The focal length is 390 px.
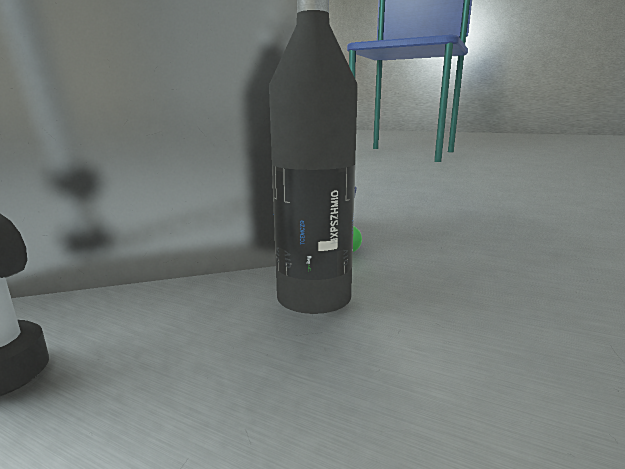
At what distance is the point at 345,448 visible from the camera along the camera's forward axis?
9.90 inches

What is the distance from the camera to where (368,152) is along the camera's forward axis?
1.894m

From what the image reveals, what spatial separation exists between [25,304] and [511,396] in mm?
503

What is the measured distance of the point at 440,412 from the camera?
0.921 ft

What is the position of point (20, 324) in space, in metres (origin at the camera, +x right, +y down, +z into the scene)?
(-0.252, 0.078, 0.332)

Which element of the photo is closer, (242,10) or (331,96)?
(331,96)

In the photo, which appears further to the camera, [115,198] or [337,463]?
[115,198]

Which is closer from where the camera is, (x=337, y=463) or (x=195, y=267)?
(x=337, y=463)

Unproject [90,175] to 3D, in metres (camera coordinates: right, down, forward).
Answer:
(-0.253, -0.067, 0.440)

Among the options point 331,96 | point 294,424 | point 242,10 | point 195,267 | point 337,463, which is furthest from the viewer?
point 195,267

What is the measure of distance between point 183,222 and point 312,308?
0.202m

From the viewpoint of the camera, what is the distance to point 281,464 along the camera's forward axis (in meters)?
0.240

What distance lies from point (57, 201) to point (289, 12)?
13.53 inches

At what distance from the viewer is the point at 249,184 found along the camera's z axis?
1.632 ft

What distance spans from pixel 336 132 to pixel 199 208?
0.217m

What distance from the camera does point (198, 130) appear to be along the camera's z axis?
460mm

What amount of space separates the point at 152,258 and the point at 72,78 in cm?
21.7

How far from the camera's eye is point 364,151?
76.30 inches

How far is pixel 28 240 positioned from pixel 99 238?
0.073m

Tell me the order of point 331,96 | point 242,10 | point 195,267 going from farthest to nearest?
1. point 195,267
2. point 242,10
3. point 331,96

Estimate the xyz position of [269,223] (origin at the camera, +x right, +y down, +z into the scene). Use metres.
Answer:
(-0.058, -0.015, 0.521)

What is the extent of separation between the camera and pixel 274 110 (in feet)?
1.216

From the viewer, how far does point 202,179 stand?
1.569 ft
